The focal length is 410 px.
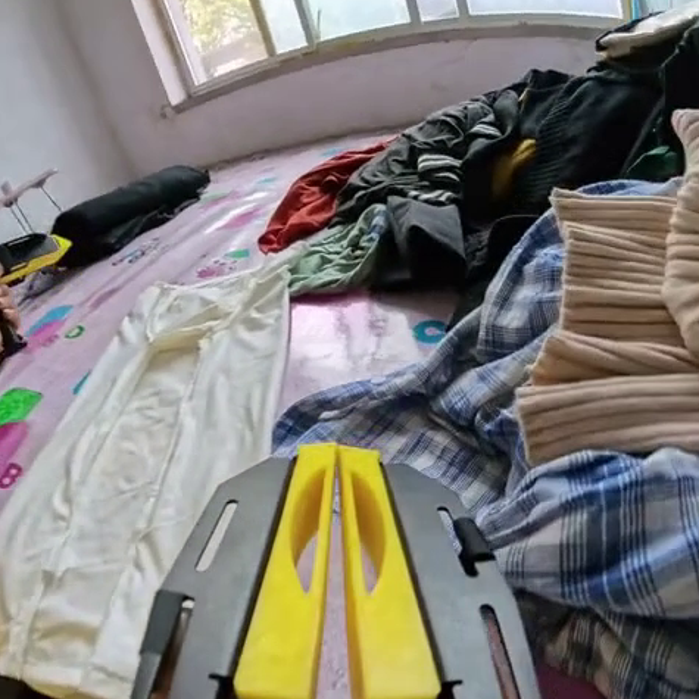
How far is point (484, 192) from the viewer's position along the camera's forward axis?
0.776 meters

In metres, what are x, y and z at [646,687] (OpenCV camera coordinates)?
(0.177, 0.177, 0.146)

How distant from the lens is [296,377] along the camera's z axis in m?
0.498

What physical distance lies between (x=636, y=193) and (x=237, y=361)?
496 mm

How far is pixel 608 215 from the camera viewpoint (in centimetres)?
29.9

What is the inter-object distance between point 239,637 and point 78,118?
345.8 centimetres

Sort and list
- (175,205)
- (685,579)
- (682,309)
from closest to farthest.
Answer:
1. (685,579)
2. (682,309)
3. (175,205)

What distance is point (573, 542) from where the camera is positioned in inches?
6.99

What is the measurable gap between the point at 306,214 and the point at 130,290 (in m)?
0.457

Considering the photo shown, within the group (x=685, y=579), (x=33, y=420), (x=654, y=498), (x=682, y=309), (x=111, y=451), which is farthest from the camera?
(x=33, y=420)

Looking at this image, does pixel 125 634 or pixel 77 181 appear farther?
pixel 77 181

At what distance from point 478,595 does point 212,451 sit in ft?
1.282

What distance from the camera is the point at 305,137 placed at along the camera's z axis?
249.9 cm

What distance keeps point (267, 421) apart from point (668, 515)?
35.9 centimetres

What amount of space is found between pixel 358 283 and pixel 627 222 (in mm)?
423

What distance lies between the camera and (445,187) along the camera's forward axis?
0.746 metres

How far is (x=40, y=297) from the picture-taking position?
1265mm

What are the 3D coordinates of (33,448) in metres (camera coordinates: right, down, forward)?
(-0.472, 0.123, 0.495)

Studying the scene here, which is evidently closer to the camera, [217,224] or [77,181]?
[217,224]

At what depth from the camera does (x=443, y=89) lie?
2.103 meters

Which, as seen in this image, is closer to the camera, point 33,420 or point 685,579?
point 685,579

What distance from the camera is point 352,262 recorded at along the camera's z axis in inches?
27.27

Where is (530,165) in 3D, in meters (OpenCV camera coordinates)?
(0.338, -0.358, 0.726)
